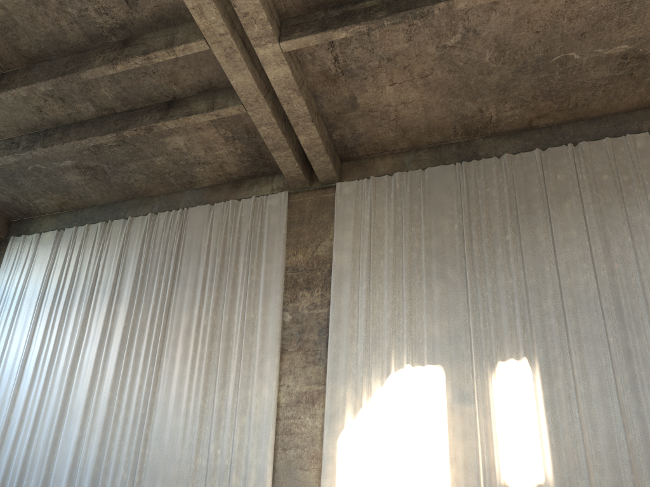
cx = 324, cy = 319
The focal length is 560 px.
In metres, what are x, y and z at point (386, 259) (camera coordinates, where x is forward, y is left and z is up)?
(10.69, -1.19, 1.14)

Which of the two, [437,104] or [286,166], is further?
[286,166]

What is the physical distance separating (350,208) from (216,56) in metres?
3.85

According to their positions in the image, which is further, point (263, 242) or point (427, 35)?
point (263, 242)

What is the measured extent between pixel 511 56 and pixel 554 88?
120 cm

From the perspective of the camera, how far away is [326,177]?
11.9 meters

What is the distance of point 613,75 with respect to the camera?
993 centimetres

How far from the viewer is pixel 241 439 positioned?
397 inches

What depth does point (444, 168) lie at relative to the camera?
11.2 metres

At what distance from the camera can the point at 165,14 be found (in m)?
9.17

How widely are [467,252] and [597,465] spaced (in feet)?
13.7

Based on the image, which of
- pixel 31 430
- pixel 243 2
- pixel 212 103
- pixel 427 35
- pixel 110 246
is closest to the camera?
pixel 243 2

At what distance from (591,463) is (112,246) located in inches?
429

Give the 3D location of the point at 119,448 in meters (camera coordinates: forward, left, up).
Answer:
(10.77, 3.98, -2.51)

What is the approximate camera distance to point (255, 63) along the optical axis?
9.77 metres

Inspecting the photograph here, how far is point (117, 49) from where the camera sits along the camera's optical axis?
957 cm

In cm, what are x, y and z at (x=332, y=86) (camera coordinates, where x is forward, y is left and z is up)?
(1038, -14, 433)

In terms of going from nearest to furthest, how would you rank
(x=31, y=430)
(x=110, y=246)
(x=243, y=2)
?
(x=243, y=2) < (x=31, y=430) < (x=110, y=246)

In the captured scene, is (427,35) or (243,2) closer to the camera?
(243,2)

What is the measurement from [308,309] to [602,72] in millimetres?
6792

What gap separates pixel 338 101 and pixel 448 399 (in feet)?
19.6

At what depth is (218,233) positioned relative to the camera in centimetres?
1232

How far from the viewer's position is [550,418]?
8635 mm
